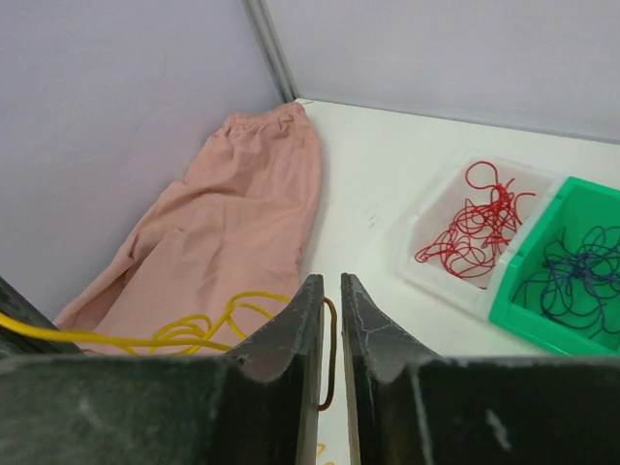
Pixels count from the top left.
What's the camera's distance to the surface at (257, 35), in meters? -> The depth is 0.820 meters.
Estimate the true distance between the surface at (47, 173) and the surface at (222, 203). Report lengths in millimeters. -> ~242 millimeters
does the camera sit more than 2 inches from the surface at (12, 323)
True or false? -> true
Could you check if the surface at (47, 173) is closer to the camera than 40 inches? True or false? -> true
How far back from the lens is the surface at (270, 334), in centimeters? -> Its depth is about 9.0 centimeters.
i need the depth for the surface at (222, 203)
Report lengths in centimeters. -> It's roughly 67.0 centimeters from the lens.
